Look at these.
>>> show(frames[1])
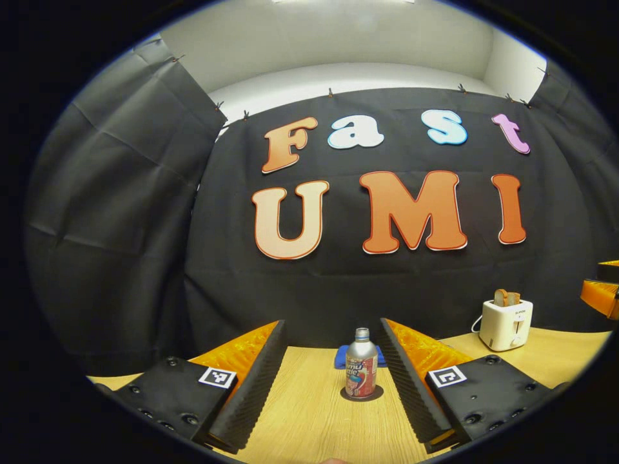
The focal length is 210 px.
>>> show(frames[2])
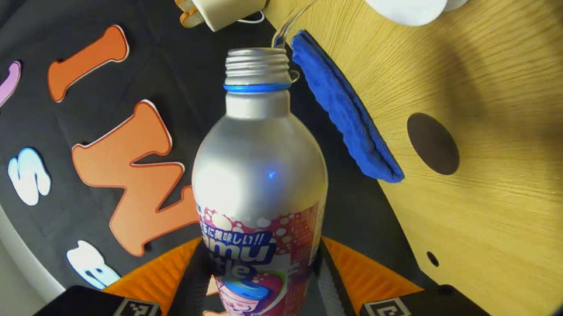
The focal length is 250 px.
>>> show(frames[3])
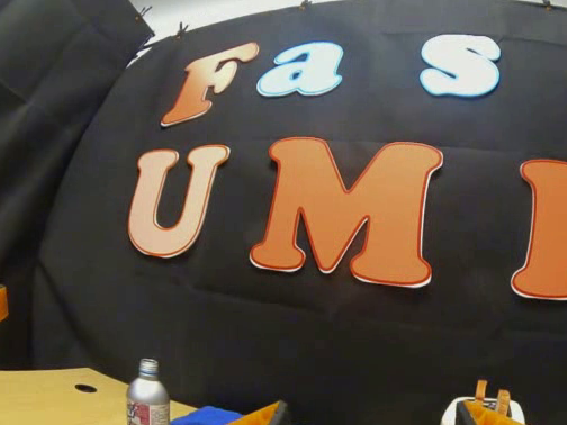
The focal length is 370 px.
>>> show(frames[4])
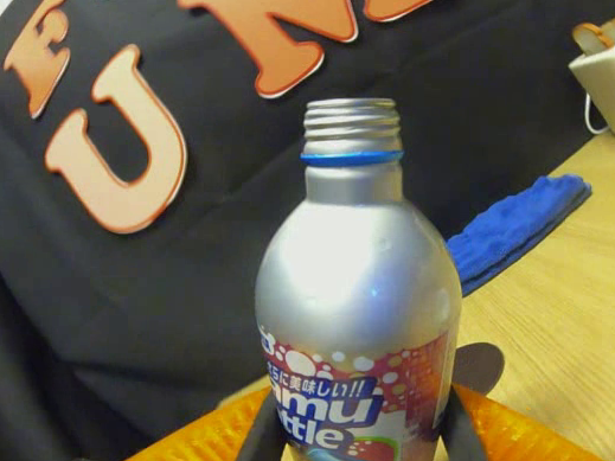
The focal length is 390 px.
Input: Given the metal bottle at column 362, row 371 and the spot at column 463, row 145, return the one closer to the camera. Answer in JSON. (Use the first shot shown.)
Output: {"value": "metal bottle at column 362, row 371"}
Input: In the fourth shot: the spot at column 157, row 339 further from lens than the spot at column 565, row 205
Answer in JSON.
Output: {"value": true}
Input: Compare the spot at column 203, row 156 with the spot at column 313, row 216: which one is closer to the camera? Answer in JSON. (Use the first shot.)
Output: {"value": "spot at column 313, row 216"}
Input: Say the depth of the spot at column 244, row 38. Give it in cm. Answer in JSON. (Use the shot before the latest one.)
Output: {"value_cm": 100.8}
